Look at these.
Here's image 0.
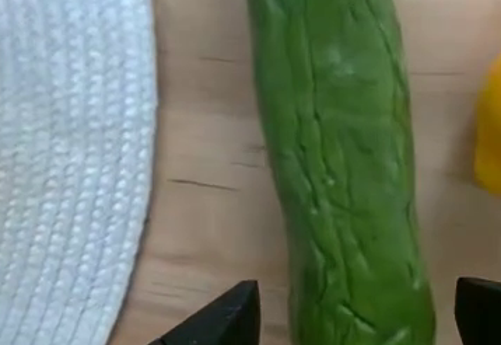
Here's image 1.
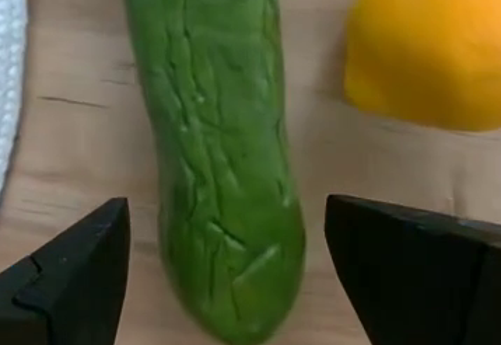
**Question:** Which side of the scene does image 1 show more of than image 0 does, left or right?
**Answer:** right

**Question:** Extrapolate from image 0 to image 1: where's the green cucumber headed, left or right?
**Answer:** left

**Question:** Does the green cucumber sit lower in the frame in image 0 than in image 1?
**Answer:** yes

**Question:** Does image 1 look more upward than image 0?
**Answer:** no

